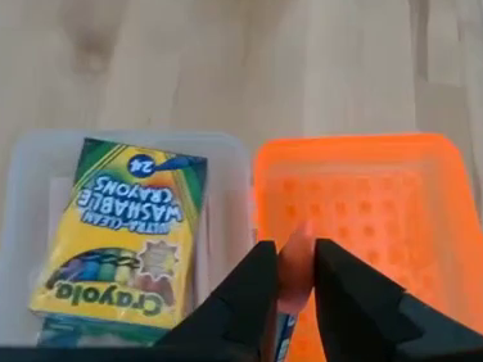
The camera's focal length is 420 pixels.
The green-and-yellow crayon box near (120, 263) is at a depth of 20.8 cm.
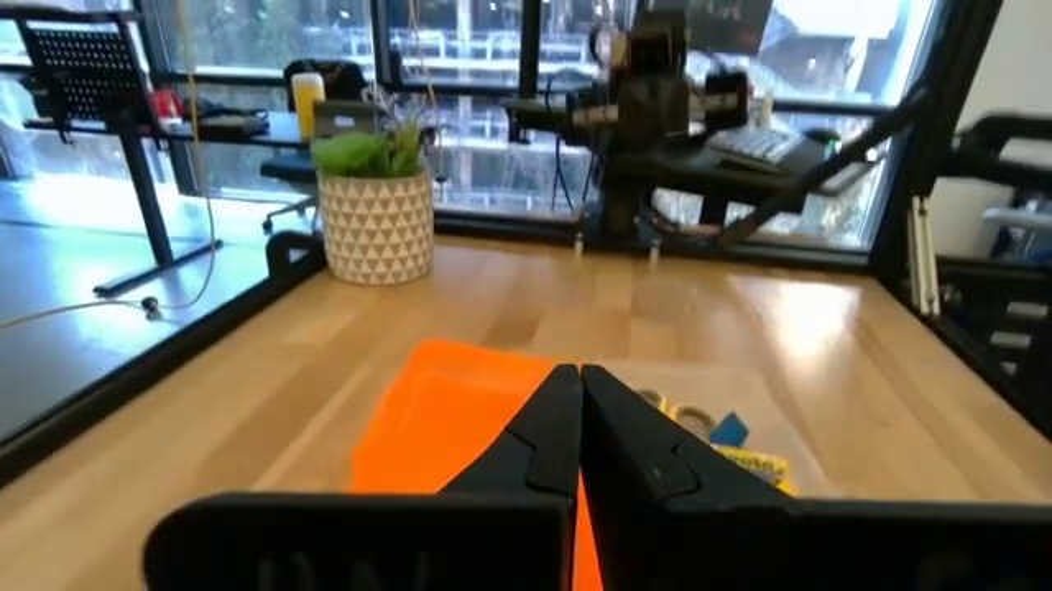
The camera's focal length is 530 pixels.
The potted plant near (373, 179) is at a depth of 58.1 cm.
